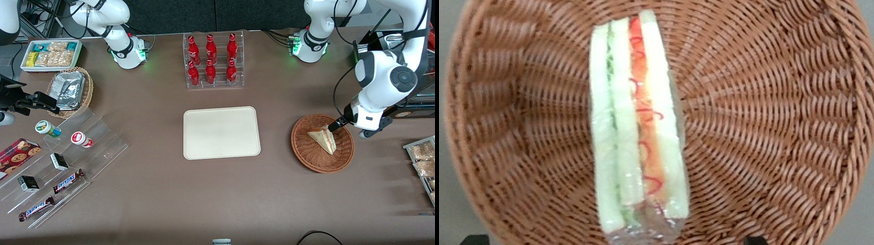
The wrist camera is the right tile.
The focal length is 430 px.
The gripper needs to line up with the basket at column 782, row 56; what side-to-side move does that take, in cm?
11.2cm right
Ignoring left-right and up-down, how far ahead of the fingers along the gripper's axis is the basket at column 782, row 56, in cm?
17.1cm
